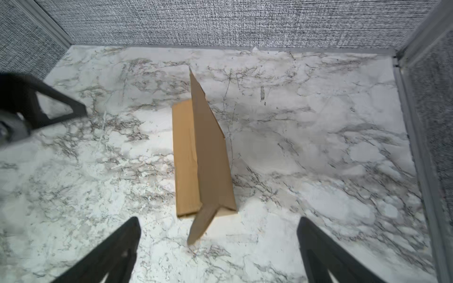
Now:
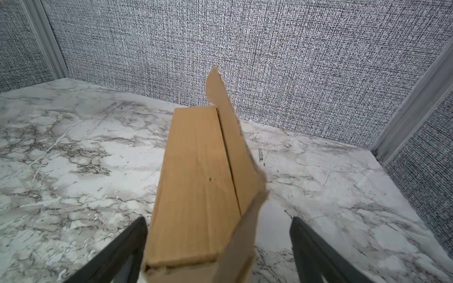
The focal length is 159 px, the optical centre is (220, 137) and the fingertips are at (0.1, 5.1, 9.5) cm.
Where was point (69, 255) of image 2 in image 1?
[149, 189]
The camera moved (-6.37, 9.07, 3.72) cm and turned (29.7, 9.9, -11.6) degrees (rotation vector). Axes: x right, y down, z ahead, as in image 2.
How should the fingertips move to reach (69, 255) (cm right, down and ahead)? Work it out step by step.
Match in image 1: (149, 189)
Lens distortion: small
Without the rotation = (149, 189) rotated by (-29.7, -9.9, 11.6) degrees = (47, 298)
Shift in y = 298 - 255 = 43 px
Pixels from centre = 298 - 137 = 161 px
Depth = (focal length * move down - pixels from centre * move ahead) / shift = (159 * 9.07 - 161 * 3.72) / 43 = (1442.13 - 598.92) / 43 = 843.21 / 43 = 19.6 cm
Right of the camera ≈ -18.7 cm
Down from the camera ≈ 13.7 cm
From the fingertips = (right, down, depth) - fingertips = (-18.7, 13.7, 19.6) - (0.1, 5.1, 9.5) = (-18.8, 8.6, 10.1) cm
Between the fingers? no
